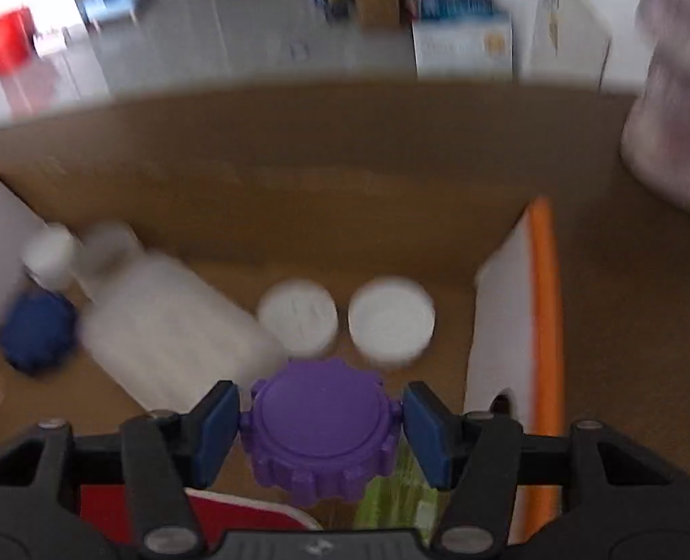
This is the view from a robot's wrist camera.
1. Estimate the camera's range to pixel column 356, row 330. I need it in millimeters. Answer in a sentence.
The camera sees pixel column 356, row 330 at a depth of 234 millimeters.
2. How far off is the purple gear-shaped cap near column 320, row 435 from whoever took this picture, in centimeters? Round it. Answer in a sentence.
From where the picture was taken, the purple gear-shaped cap near column 320, row 435 is about 12 centimeters away.
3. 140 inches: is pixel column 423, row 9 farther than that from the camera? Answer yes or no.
no
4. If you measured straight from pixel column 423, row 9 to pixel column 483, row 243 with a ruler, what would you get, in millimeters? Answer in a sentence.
The direct distance between pixel column 423, row 9 and pixel column 483, row 243 works out to 1546 millimeters.
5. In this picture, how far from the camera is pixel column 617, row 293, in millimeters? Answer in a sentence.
The distance between the lens and pixel column 617, row 293 is 254 millimeters.
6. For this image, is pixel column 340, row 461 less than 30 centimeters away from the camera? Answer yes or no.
yes
